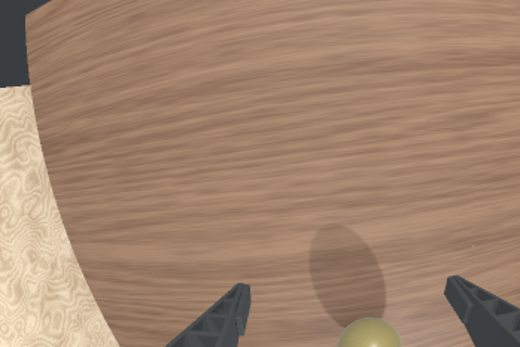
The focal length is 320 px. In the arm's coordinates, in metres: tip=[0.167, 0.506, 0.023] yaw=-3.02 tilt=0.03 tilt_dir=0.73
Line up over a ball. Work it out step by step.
Ball: at (369, 344)
Spot straight below the gripper: (338, 221)
Offset right in the image ≈ 0.019 m
Offset up in the image ≈ -0.068 m
Image right, in the arm's axes = (cos(yaw), sin(yaw)) = (cos(-3.02), sin(-3.02)) = (-0.993, -0.121)
Image up, in the arm's axes = (-sin(yaw), cos(yaw)) = (0.121, -0.993)
Move = offset right · image right + offset up · image up = 0.019 · (-0.993, -0.121) + (-0.068) · (0.121, -0.993) = (-0.027, 0.065) m
Target = tip + move = (0.167, 0.506) + (-0.027, 0.065) = (0.140, 0.571) m
Distance to move = √((-0.027)² + 0.065²) = 0.070 m
Lined up to begin with (within 0.02 m)? 0.070 ≥ 0.02, so no
